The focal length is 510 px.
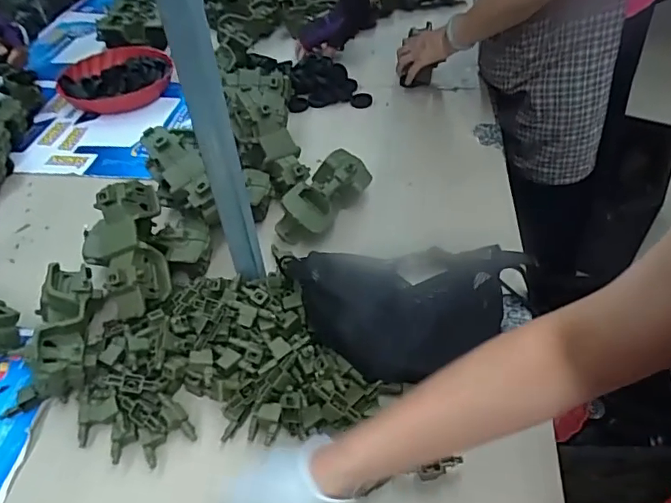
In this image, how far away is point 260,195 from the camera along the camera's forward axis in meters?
0.779

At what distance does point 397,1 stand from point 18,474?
1307 mm

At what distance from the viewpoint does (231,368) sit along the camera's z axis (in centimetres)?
59.9

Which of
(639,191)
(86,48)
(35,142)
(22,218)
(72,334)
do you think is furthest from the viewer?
(639,191)

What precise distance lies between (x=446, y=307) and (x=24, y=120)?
91.4 cm

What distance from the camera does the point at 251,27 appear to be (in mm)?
1293

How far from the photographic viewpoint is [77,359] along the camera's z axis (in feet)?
1.888

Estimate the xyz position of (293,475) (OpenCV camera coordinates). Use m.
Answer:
(-0.047, 0.251, 0.574)

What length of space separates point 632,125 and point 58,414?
149.5 cm

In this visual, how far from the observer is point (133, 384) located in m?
0.593

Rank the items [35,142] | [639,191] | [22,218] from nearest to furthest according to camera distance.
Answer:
[22,218] → [35,142] → [639,191]

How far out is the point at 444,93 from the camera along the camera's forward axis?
1095mm

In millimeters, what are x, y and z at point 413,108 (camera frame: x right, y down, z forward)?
(160, -294, 1060)

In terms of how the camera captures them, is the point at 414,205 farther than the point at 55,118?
No

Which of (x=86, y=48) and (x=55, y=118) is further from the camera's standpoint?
(x=86, y=48)

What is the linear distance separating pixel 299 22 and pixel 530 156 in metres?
0.667

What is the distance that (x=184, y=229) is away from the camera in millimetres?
714

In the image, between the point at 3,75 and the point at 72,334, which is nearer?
the point at 72,334

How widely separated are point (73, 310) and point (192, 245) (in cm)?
17.0

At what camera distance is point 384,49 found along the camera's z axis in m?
1.254

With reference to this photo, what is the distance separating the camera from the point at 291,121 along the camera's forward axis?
1022 mm

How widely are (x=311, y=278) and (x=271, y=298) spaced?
6.2 centimetres

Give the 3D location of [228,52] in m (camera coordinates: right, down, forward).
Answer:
(-0.234, -0.437, 1.122)
